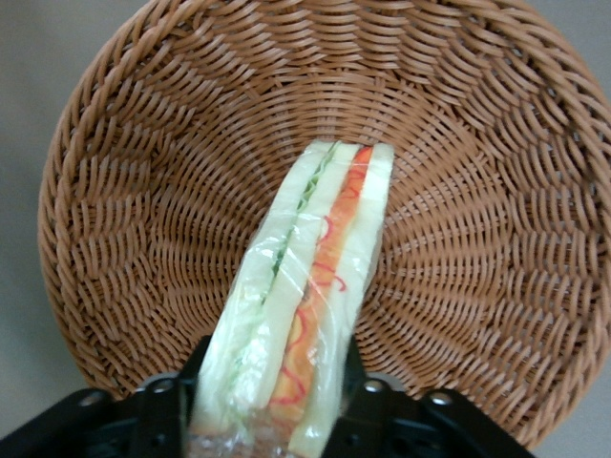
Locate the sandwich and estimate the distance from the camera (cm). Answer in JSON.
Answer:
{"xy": [305, 286], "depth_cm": 14.2}

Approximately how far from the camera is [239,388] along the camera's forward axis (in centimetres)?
12.3

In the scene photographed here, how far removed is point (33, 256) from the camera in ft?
0.843

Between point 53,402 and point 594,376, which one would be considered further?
point 53,402

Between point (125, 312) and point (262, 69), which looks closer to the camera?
point (262, 69)

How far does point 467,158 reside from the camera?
20.7 cm

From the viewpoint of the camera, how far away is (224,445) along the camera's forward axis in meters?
0.120

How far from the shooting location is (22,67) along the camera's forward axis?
22.8cm

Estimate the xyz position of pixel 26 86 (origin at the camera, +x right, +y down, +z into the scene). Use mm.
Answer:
(-176, -93, 231)

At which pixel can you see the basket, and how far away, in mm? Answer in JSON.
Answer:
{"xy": [143, 191], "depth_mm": 219}

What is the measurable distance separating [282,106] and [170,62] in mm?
61

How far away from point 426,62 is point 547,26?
5.1cm

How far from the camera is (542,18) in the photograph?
150 millimetres

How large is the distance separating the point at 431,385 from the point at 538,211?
12.4cm

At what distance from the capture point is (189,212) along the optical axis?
8.89 inches

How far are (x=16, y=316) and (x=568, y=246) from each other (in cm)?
35.9

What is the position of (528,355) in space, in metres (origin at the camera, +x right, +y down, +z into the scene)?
(0.122, 0.067, 0.204)

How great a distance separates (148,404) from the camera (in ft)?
0.344

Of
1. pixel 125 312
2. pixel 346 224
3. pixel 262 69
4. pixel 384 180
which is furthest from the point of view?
pixel 125 312
